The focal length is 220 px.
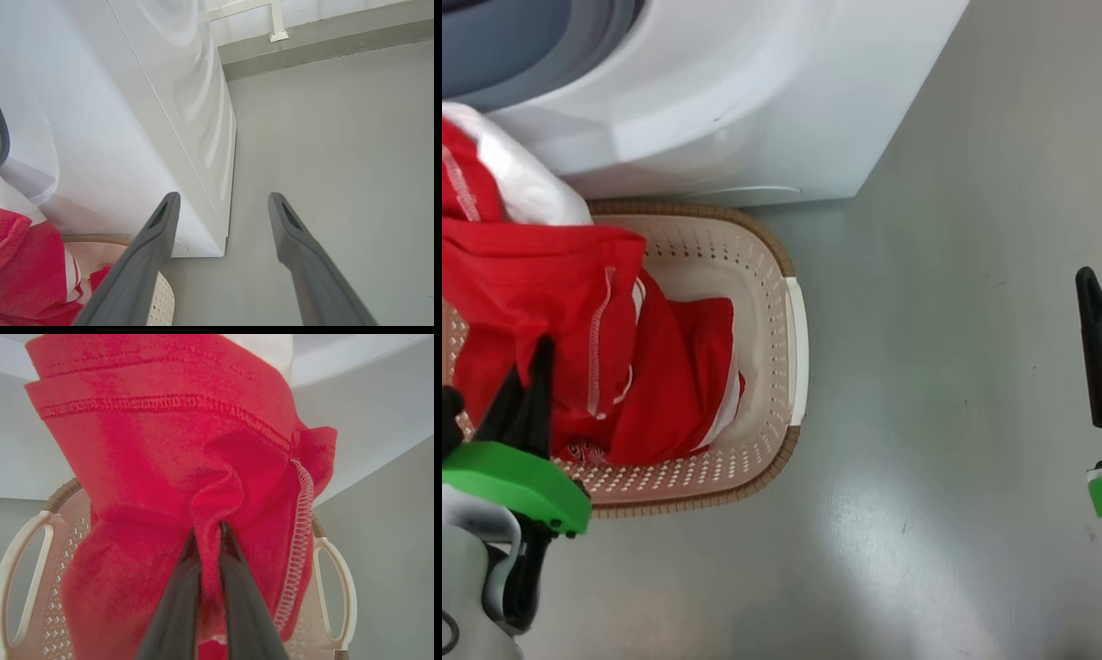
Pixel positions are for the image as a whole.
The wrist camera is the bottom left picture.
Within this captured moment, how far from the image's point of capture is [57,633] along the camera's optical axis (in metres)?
0.192

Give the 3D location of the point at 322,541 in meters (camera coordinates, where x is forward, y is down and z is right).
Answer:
(0.257, 0.052, 0.124)

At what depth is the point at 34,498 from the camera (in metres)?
0.333

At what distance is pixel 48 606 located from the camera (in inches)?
7.57

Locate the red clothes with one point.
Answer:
(175, 470)

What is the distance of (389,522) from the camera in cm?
55.2

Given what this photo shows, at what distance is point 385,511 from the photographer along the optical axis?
55.6cm

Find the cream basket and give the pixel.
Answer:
[19, 560]

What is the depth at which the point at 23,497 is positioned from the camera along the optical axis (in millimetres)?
329

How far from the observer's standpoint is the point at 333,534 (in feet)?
1.585

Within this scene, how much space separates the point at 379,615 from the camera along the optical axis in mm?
438
